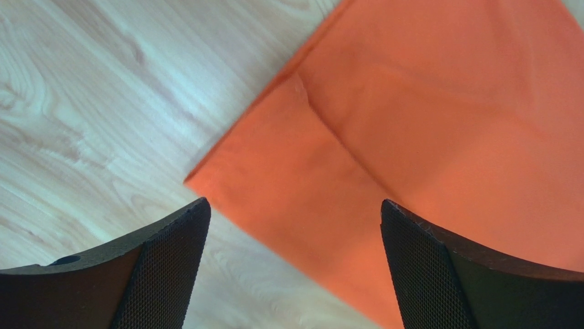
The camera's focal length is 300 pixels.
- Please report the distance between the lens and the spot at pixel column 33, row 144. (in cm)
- 22.4 centimeters
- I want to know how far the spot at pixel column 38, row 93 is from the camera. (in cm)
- 21.5 centimeters
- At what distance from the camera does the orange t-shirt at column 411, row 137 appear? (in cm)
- 26.4 centimeters
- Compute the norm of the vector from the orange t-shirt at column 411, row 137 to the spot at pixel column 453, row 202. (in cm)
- 8.4 centimeters
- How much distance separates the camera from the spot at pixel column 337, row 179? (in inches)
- 10.5 inches
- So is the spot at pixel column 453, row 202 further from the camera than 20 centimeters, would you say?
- yes
